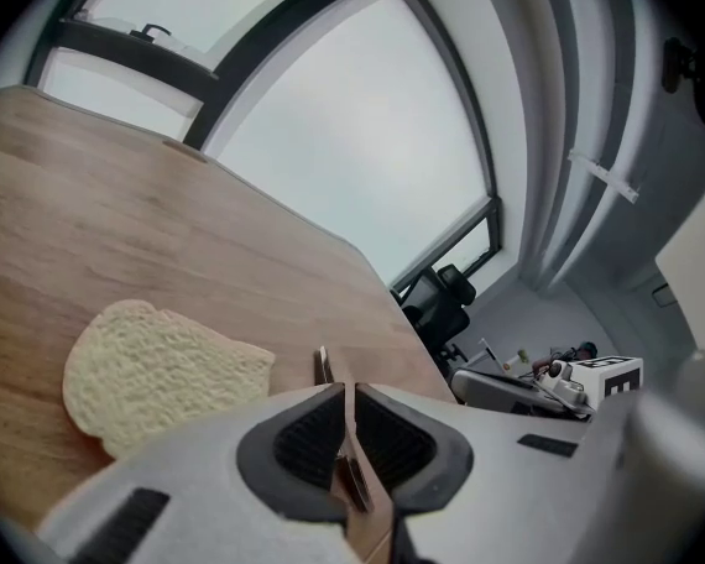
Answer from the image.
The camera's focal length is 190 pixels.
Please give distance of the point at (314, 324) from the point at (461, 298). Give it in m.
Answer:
1.33 m
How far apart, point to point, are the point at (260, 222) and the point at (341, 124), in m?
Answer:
0.69 m
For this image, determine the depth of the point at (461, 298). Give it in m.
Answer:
1.26 m
